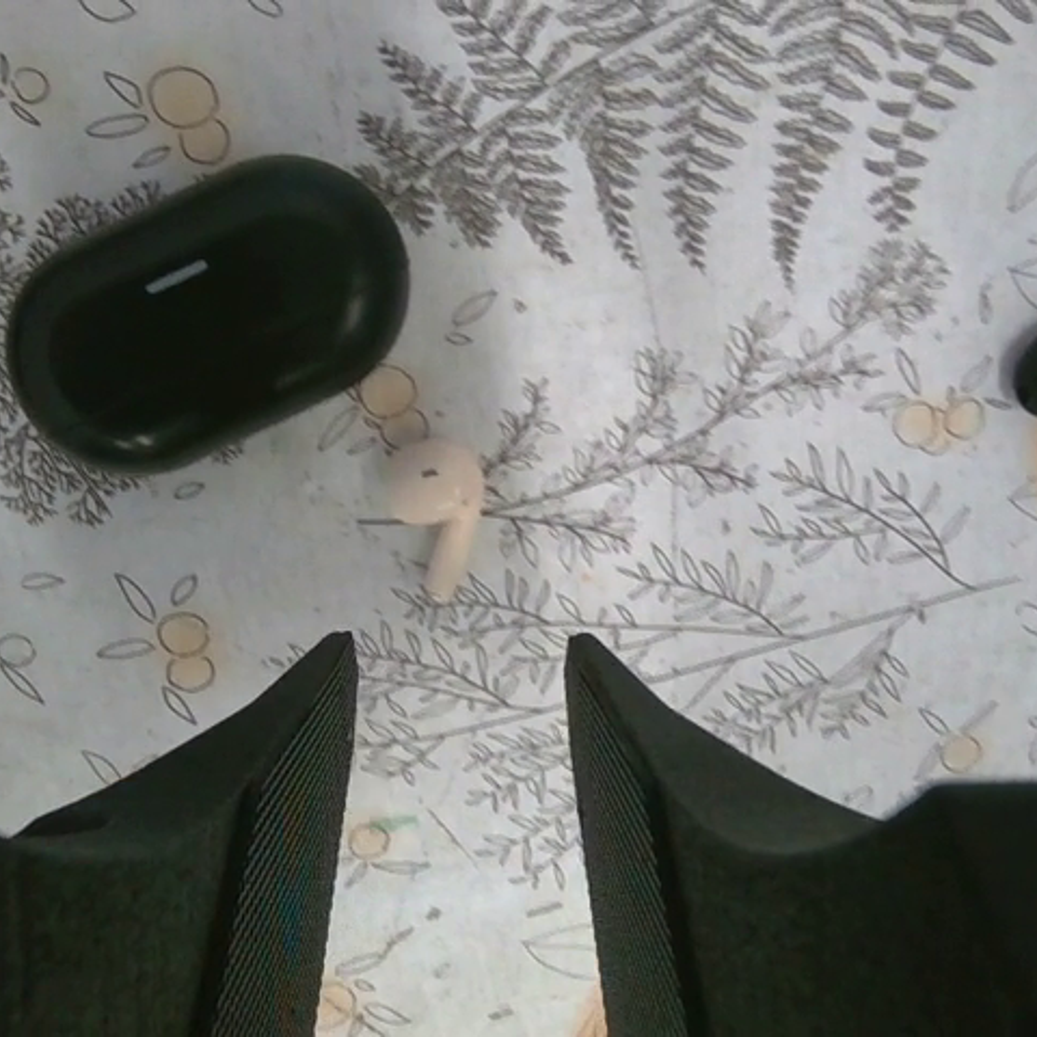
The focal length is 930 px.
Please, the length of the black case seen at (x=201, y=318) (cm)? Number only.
6.5

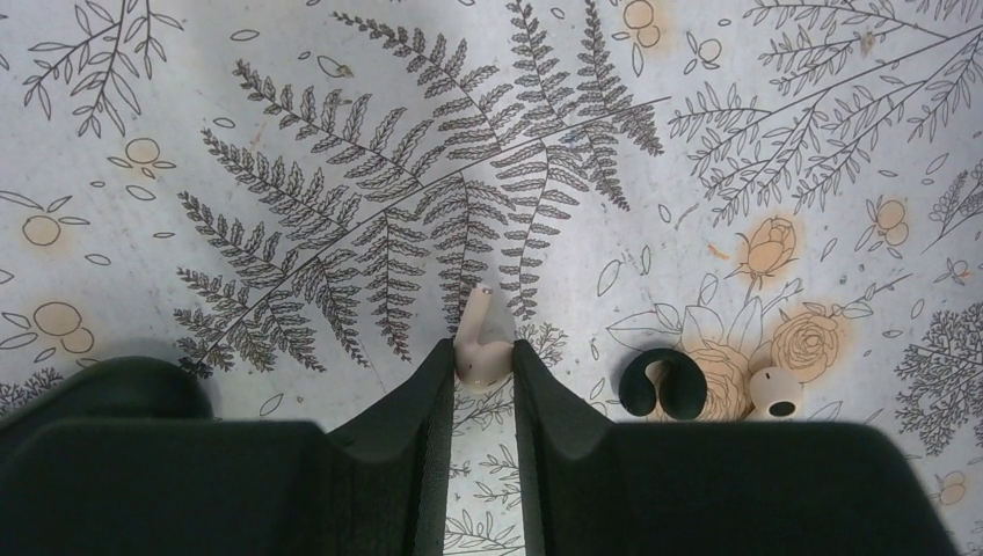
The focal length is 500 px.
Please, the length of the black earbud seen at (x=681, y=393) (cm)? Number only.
2.6

